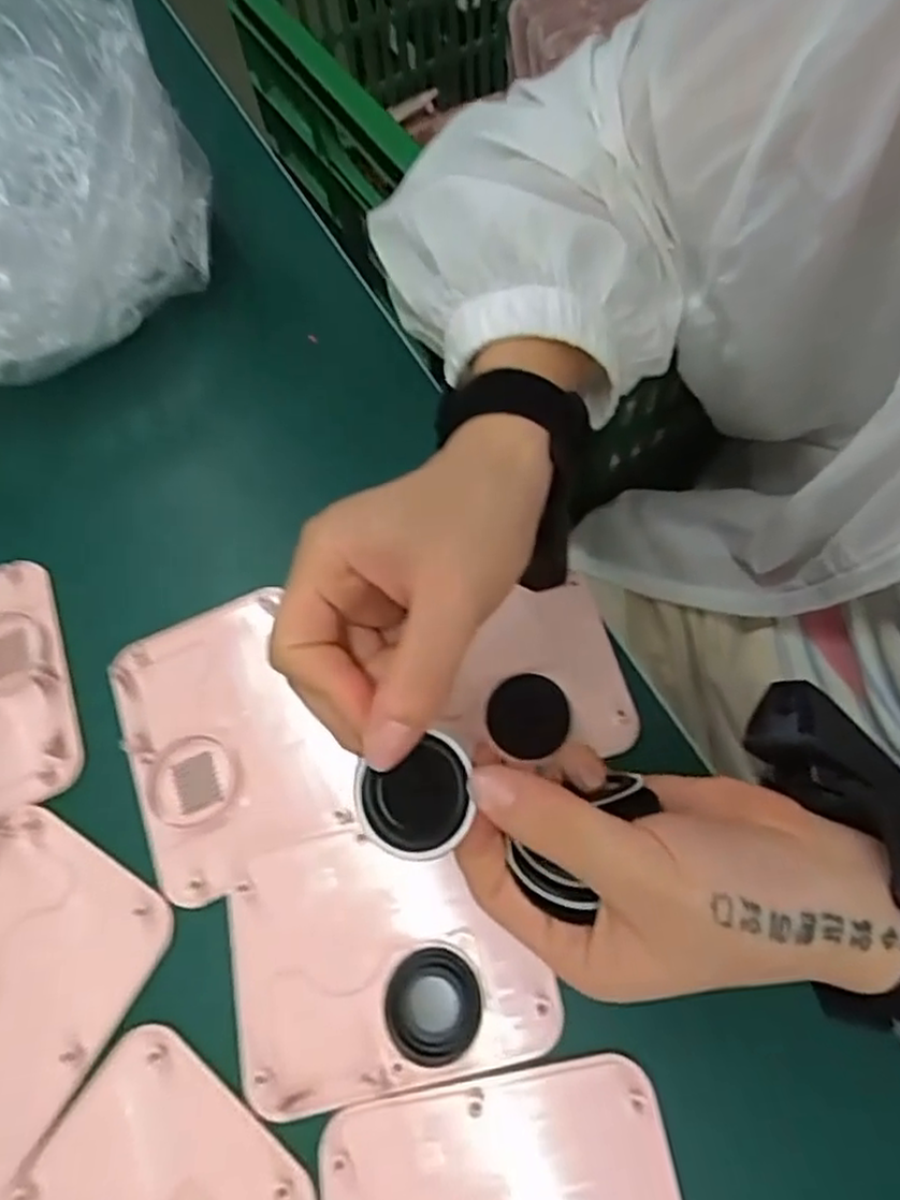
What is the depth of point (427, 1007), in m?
0.290
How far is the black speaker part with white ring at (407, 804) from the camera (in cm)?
22.5
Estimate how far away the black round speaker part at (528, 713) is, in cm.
34.6
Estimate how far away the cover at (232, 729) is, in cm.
34.6
